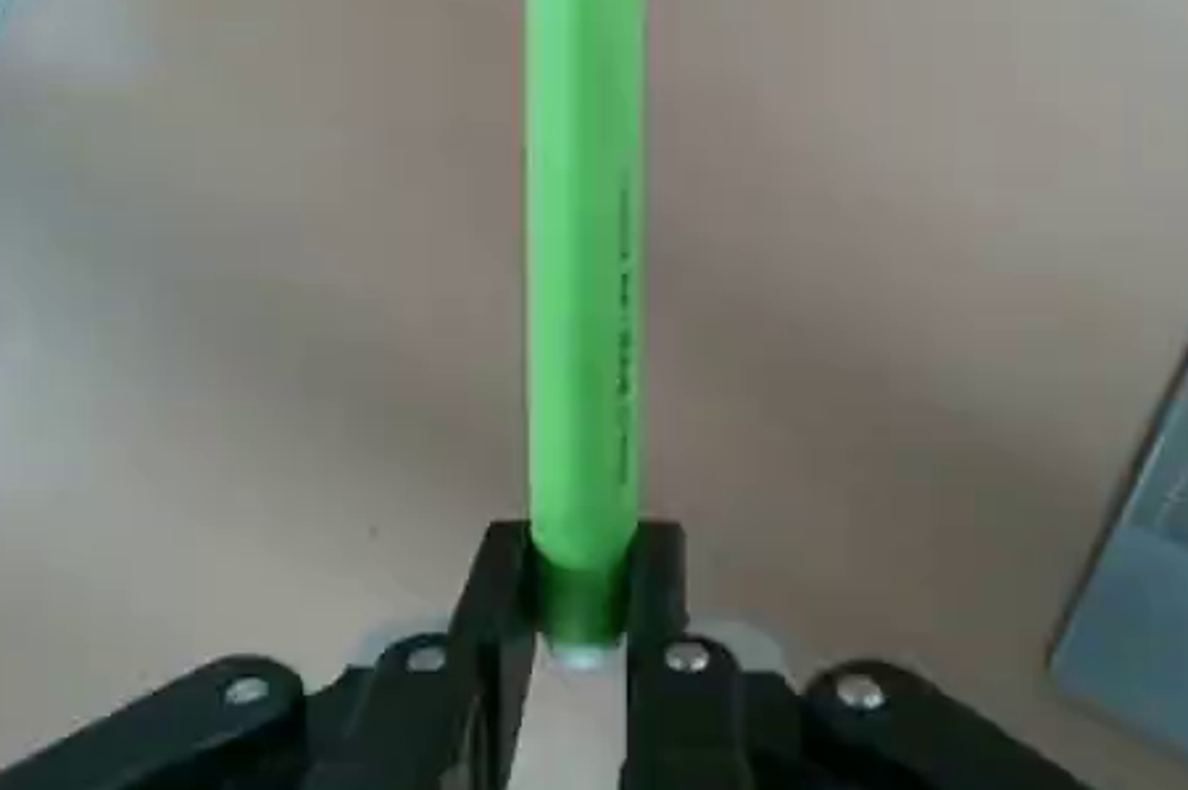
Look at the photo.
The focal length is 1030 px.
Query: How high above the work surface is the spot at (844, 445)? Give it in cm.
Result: 0.0
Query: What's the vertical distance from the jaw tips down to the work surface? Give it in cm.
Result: 34.1
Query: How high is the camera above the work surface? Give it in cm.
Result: 50.1
